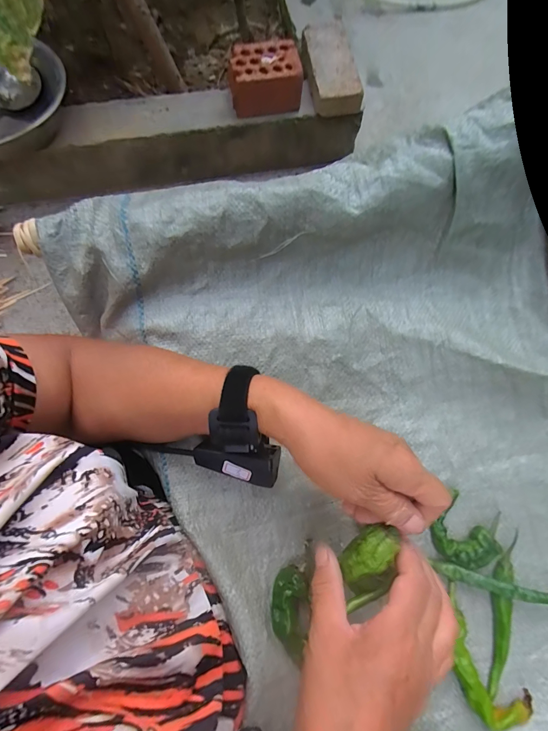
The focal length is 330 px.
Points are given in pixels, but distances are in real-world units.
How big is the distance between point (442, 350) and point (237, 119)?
30.81 inches

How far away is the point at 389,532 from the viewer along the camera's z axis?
0.234 m

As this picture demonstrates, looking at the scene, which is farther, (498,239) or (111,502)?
(498,239)

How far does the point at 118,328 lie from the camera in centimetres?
31.4

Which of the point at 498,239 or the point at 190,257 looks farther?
the point at 498,239

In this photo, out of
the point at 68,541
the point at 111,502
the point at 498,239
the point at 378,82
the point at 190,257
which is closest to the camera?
the point at 68,541

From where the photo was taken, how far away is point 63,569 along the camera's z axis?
173 millimetres

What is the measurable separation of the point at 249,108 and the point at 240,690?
103.4 centimetres

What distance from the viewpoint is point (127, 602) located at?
200 mm

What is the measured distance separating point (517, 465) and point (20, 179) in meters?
1.093

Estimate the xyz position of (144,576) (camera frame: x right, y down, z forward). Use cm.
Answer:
(-8.6, 14.1, 22.0)

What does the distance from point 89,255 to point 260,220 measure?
0.153 m

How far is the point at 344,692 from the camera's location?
7.40 inches

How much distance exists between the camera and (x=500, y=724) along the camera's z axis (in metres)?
0.269

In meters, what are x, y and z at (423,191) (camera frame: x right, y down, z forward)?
(0.140, -0.163, 0.311)

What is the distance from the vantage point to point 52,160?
2.438ft

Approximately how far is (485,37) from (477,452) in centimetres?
147.1

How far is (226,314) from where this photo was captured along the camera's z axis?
0.332 m

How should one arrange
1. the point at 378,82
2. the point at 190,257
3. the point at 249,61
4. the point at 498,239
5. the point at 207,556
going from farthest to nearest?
the point at 378,82 > the point at 249,61 > the point at 498,239 > the point at 190,257 > the point at 207,556

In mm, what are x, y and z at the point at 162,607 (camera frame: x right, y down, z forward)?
(-73, 159, 216)

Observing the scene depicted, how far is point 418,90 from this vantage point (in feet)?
3.517

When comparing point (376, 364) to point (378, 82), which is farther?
point (378, 82)

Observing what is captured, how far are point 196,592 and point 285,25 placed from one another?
1.273 meters
